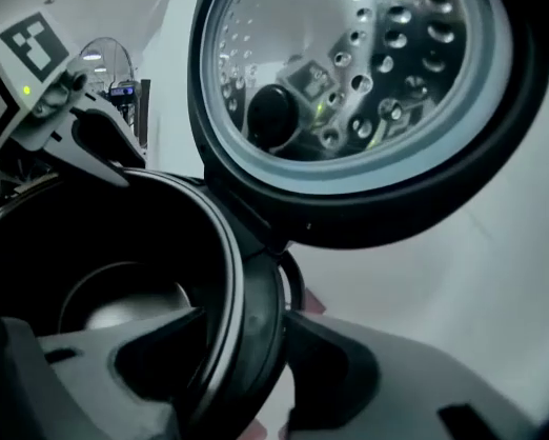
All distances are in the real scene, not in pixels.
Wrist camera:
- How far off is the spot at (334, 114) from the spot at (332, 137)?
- ~1.4cm
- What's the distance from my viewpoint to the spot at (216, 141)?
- ~14.5cm
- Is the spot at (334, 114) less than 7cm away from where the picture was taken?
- nope
